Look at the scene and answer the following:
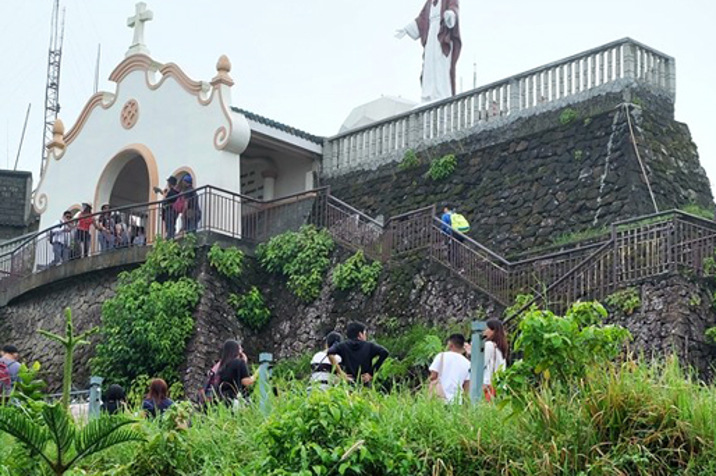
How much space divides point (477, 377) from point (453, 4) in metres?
18.4

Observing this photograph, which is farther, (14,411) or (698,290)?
(698,290)

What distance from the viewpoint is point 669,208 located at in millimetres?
22451

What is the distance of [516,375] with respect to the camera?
33.8 feet

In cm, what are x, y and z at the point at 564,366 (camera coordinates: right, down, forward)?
(139, 87, 1027)

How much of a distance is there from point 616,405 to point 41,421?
3.70m

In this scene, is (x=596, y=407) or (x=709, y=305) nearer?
(x=596, y=407)

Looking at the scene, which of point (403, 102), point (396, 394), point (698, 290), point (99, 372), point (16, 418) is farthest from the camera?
point (403, 102)

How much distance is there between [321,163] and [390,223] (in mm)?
6734

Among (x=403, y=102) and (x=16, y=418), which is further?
(x=403, y=102)

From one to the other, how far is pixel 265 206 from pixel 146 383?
4.09 m

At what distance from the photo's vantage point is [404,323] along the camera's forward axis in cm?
2111

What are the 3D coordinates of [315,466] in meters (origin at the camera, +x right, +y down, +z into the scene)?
(-0.27, 1.47, 9.77)

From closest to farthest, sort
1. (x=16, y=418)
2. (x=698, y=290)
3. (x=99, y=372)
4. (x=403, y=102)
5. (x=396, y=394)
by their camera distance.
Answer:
(x=16, y=418), (x=396, y=394), (x=698, y=290), (x=99, y=372), (x=403, y=102)

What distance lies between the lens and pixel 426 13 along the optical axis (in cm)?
2953

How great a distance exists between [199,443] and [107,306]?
12.6 metres

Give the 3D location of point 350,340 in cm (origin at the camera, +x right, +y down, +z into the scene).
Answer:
(-7, 88, 1316)

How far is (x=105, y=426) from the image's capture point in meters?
9.60

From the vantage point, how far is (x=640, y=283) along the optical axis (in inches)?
716

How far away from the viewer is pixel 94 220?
2619 cm

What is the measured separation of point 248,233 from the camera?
81.9 ft

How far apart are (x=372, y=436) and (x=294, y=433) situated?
0.52 m

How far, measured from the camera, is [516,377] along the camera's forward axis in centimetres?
1028
